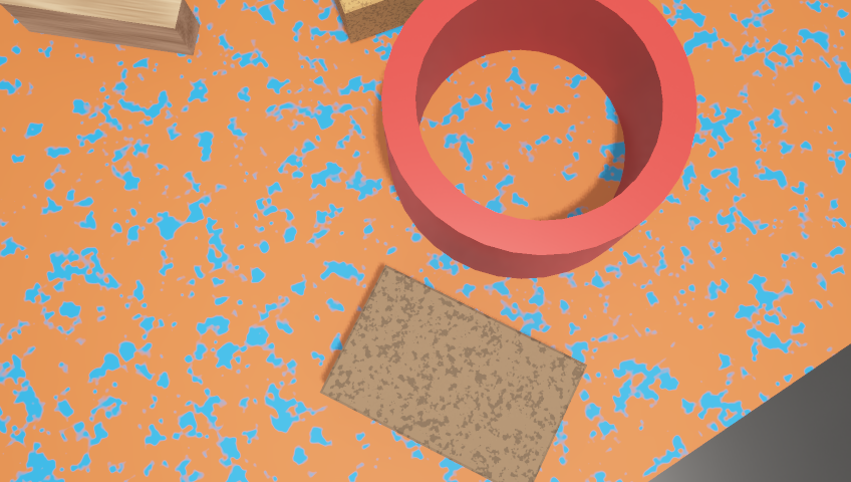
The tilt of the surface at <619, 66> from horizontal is 90°.
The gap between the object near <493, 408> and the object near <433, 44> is 0.6 inches.
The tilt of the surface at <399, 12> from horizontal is 90°.
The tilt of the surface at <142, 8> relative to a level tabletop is 0°.
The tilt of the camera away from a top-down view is 11°.
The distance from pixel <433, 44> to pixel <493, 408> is 4.5 inches.
